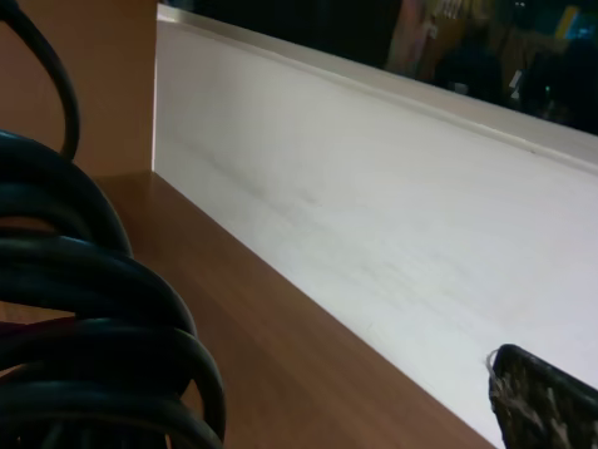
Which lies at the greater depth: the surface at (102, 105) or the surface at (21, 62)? The surface at (102, 105).
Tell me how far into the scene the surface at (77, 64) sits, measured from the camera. 32.2 inches.
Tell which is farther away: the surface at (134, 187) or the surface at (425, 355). The surface at (134, 187).
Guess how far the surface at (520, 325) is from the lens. 19.2 inches.
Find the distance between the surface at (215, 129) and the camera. 33.1 inches.
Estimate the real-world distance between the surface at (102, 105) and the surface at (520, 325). 35.4 inches.
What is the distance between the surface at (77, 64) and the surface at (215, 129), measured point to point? 12.2 inches.
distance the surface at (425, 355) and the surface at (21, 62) 34.5 inches.
